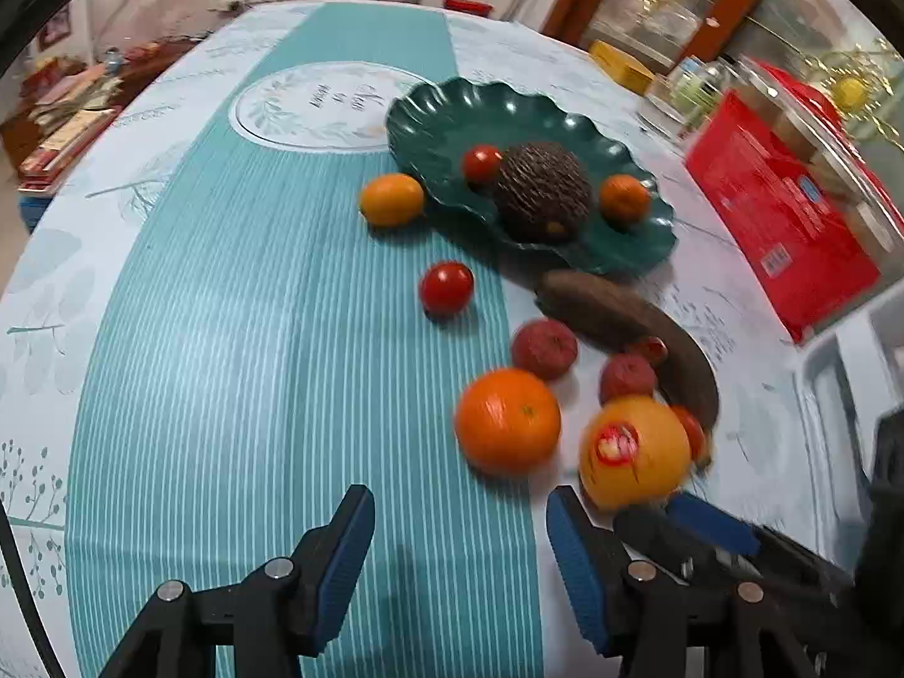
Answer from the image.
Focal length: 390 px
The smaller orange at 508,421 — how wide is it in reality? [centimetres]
The real-world width of the smaller orange at 508,421 is close to 4.4 centimetres.
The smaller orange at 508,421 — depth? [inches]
Along the camera's viewing axis, the smaller orange at 508,421 is 5.8 inches out.
